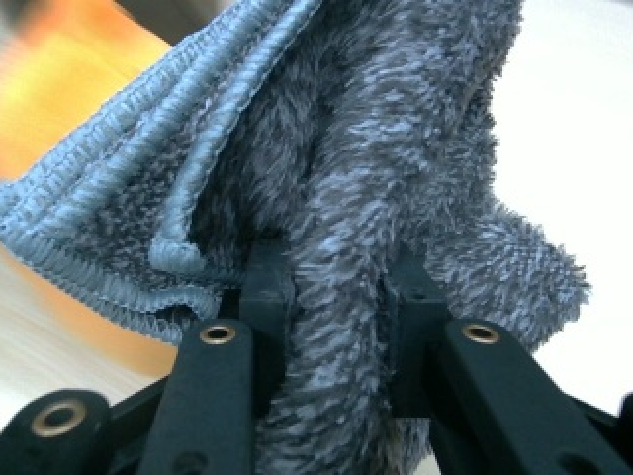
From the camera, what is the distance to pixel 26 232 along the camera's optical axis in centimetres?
7.5

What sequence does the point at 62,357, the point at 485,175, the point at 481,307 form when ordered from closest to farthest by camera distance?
the point at 481,307
the point at 485,175
the point at 62,357

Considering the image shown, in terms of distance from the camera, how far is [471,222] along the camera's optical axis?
5.15 inches

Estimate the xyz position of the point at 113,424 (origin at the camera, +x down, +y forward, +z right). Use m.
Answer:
(0.027, 0.060, -0.029)

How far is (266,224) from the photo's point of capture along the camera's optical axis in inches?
3.74

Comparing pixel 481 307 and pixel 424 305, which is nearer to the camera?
pixel 424 305

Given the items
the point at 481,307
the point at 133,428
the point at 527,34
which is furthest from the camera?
the point at 527,34

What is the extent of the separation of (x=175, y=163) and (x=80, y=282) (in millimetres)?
29

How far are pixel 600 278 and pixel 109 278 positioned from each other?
25.5 centimetres

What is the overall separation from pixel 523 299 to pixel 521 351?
0.179 ft

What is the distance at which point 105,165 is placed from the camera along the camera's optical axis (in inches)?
3.07

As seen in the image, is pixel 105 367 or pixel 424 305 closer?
pixel 424 305

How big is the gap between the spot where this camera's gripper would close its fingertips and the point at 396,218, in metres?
0.030

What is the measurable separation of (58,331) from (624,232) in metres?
0.315

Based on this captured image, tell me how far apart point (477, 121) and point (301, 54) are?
2.30 inches

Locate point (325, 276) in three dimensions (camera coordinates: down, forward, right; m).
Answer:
(0.007, 0.082, 0.002)

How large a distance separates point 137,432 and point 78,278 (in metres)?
0.032

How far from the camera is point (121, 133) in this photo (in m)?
0.081

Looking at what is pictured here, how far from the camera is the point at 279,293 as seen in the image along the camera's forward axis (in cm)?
7.5

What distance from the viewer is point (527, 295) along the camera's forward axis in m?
0.118

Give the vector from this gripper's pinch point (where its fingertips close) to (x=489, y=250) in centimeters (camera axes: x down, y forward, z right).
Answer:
(-0.3, 1.1, 4.7)

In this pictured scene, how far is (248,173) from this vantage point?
91mm

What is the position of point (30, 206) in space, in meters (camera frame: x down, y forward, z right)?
(-0.006, 0.076, -0.053)

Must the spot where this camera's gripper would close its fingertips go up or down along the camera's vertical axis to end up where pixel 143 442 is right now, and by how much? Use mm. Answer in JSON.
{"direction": "down", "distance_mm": 24}

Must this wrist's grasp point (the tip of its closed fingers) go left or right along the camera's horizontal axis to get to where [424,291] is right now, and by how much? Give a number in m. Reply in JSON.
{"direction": "right", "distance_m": 0.018}

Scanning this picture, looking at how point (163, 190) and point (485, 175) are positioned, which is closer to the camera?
point (163, 190)

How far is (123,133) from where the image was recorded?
8.1 centimetres
